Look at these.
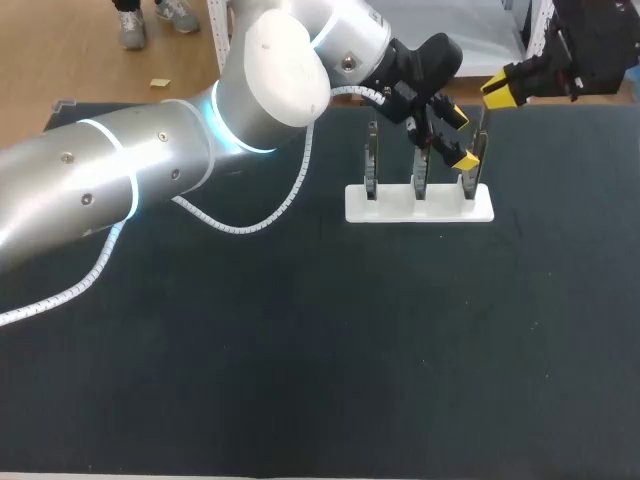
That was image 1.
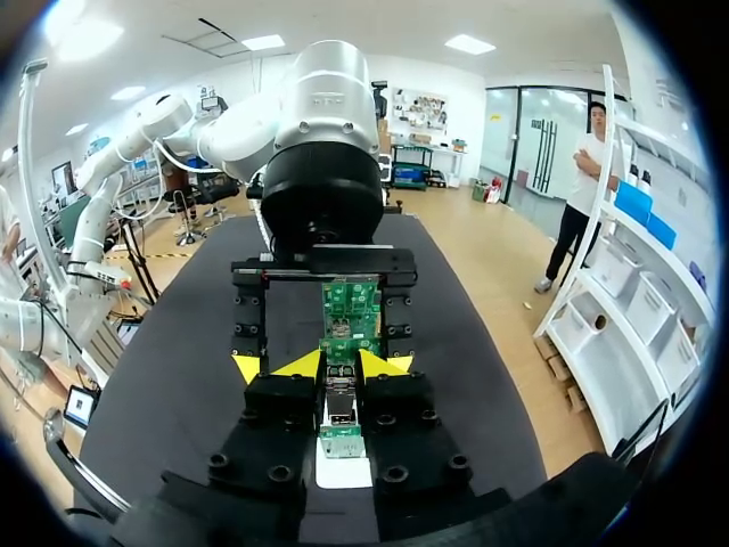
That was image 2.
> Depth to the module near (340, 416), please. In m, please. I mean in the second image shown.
About 0.12 metres
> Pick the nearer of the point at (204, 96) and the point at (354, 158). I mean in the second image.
The point at (354, 158)
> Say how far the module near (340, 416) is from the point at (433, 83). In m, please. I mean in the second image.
About 4.68 metres
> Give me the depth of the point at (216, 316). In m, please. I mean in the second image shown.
About 0.40 metres
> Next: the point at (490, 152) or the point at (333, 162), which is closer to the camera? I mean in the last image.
The point at (333, 162)
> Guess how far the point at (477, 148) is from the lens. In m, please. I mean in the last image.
About 3.83 metres
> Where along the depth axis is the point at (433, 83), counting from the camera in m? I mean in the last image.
About 3.13 metres
